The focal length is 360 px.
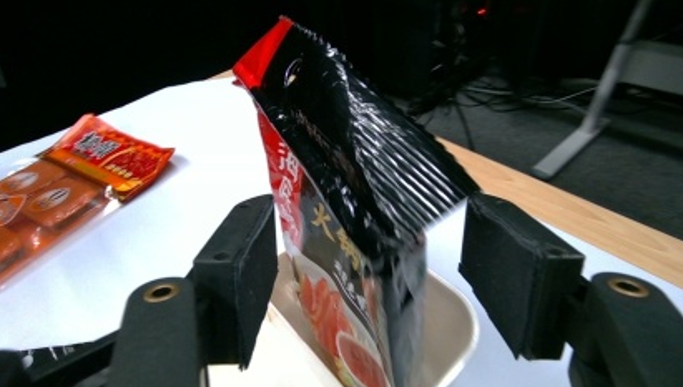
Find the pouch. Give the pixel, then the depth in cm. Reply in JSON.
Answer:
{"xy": [354, 201], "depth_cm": 9.8}

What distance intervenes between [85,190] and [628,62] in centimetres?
166.8

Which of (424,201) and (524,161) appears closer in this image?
(424,201)

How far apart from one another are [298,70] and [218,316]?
0.086 meters

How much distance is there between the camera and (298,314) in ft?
0.765

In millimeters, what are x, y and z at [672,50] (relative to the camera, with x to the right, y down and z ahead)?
(1108, -480, 1210)

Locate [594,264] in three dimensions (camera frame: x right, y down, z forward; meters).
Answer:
(0.206, 0.058, 0.293)

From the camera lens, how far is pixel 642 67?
128.4cm

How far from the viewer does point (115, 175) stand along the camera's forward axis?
417 mm

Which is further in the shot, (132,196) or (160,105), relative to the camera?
(160,105)

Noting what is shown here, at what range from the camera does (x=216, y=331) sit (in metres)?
0.070

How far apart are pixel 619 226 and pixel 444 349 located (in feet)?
0.872

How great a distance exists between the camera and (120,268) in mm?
328

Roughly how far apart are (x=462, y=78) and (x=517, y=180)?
162.0 cm

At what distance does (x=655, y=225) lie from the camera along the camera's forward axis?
115.4 centimetres

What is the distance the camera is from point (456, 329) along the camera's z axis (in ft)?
0.589

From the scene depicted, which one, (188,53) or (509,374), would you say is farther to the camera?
(188,53)

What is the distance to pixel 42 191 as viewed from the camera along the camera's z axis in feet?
1.274
